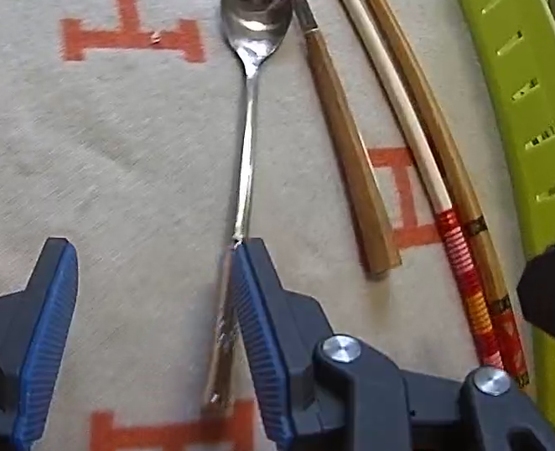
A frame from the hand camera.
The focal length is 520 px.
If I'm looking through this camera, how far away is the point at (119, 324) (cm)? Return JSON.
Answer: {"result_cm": 13.6}
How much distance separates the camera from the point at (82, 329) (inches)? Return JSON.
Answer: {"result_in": 5.2}
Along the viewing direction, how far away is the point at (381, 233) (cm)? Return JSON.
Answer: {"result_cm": 16.1}
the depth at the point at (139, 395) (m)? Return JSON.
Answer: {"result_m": 0.134}
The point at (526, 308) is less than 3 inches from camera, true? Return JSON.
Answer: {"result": false}
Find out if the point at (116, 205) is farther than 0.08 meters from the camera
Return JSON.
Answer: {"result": true}
